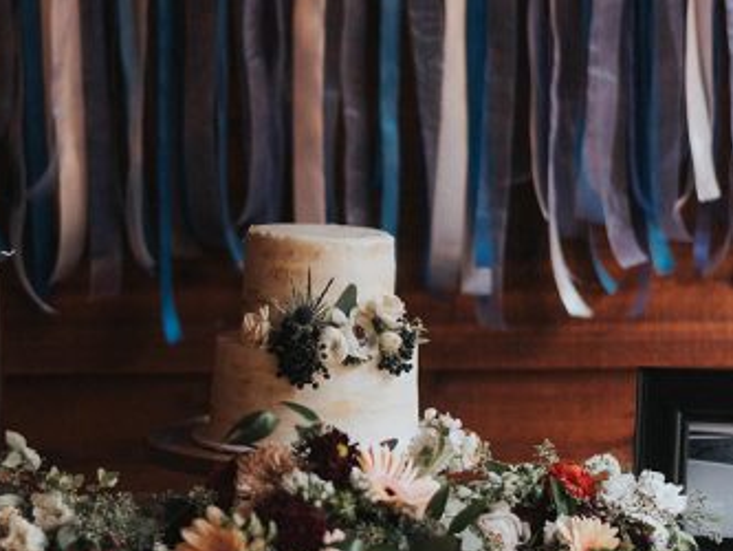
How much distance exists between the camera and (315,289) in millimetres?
1113

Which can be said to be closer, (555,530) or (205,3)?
(555,530)

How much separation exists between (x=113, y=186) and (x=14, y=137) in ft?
0.37

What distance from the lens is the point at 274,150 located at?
1.45 m

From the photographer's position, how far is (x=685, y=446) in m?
1.16

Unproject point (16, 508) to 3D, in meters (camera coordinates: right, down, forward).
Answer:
(-0.26, 0.18, 1.02)

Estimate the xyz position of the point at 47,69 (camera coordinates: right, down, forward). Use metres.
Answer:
(-0.33, -0.21, 1.39)

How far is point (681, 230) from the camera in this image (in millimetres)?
1473

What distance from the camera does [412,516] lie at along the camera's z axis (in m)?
0.98

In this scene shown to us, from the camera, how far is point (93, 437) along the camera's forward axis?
1527mm

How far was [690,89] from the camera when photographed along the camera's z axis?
1433mm

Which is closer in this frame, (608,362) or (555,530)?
(555,530)

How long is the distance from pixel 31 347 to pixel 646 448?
70 cm

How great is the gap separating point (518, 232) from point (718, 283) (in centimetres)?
24

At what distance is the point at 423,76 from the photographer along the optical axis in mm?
1443

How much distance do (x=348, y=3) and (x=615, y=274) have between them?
42 cm

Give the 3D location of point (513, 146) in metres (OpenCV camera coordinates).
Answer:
(0.16, -0.14, 1.48)

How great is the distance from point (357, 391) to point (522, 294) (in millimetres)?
468

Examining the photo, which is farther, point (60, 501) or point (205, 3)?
point (205, 3)

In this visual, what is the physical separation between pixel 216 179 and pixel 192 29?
0.16 meters

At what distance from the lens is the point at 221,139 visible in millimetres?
1438
